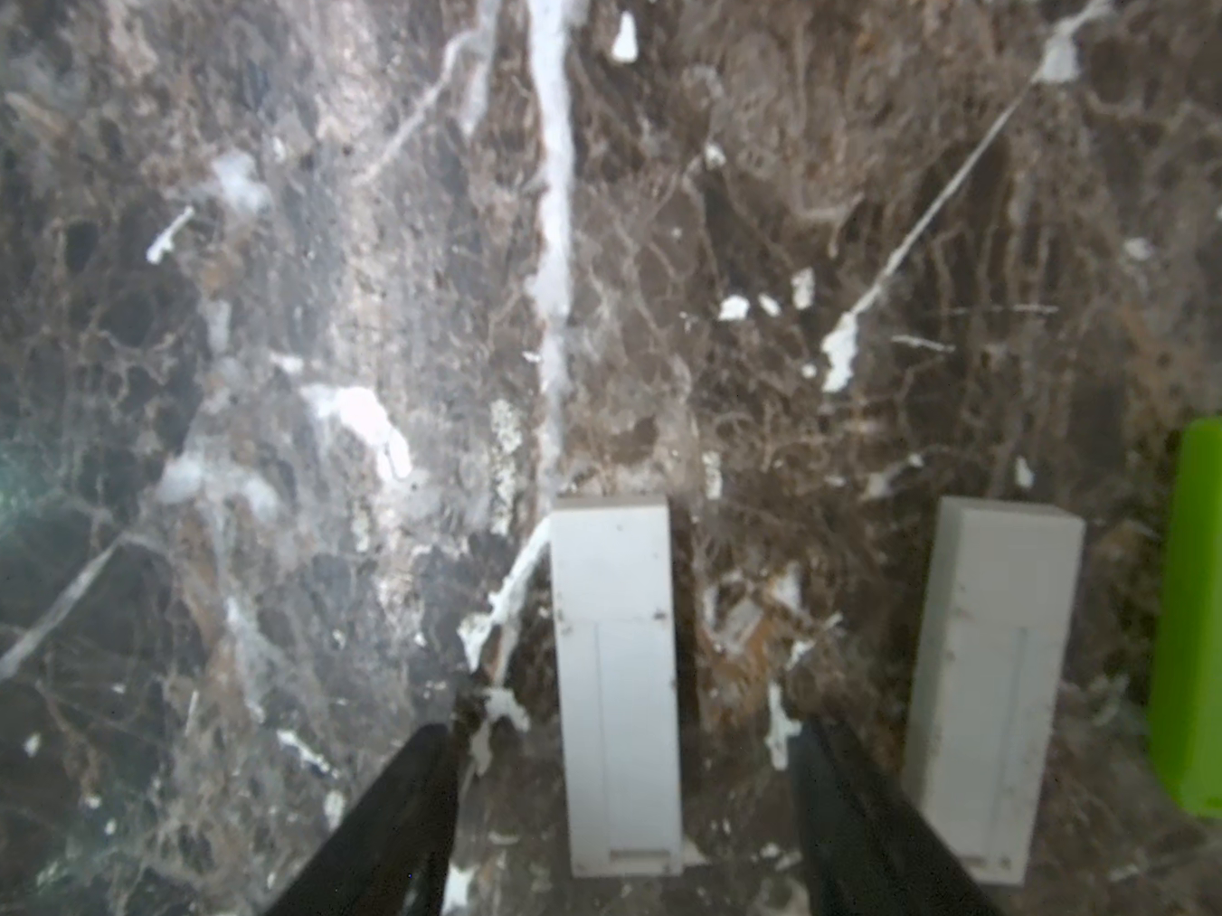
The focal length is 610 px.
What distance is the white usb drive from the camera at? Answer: 0.094 meters
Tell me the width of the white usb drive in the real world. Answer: 0.019 meters
